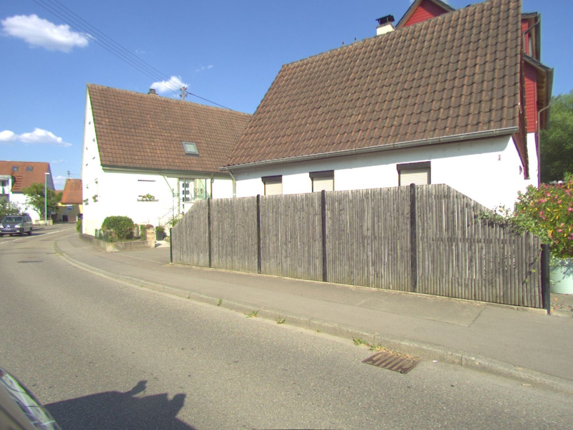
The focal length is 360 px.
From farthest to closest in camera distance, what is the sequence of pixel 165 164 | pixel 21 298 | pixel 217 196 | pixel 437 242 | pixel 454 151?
1. pixel 217 196
2. pixel 165 164
3. pixel 21 298
4. pixel 454 151
5. pixel 437 242

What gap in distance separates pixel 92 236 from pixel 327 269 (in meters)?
20.5

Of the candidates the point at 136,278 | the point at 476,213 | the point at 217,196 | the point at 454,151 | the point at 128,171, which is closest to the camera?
the point at 476,213

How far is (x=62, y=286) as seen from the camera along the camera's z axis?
969cm

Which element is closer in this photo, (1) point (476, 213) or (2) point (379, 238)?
(1) point (476, 213)

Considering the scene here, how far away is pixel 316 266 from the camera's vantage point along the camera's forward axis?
7.36m

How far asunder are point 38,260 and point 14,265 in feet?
6.88

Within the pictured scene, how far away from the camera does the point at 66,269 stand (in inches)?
533

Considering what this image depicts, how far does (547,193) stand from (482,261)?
241 cm

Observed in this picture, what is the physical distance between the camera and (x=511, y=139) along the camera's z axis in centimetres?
659

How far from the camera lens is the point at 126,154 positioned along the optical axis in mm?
21804

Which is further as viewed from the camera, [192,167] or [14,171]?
[14,171]

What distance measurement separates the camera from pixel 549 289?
4.79 meters

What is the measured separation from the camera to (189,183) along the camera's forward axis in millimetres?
23417

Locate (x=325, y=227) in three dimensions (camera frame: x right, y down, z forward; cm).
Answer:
(80, 25, 720)

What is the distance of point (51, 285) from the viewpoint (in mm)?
9743

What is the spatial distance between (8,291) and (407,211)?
9.41m

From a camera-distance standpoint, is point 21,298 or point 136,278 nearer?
point 21,298

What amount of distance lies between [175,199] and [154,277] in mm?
13314

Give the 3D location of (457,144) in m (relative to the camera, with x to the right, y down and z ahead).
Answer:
(3.43, -1.37, 7.01)

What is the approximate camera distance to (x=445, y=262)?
5709 mm

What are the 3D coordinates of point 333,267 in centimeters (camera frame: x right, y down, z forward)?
(95, 101, 711)

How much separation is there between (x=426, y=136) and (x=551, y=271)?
3664 mm
